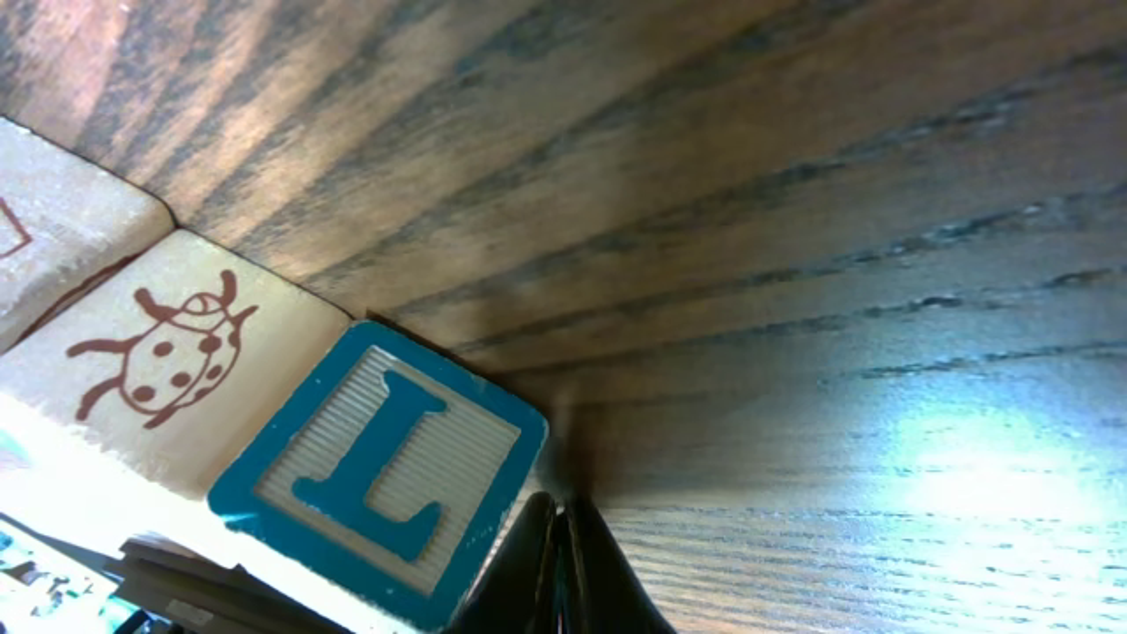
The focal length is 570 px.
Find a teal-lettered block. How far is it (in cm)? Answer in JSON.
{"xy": [374, 483], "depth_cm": 7.4}
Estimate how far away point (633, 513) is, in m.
0.09
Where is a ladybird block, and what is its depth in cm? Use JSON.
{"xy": [147, 384], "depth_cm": 7.5}
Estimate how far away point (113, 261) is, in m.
0.08
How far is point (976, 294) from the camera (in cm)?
4.6
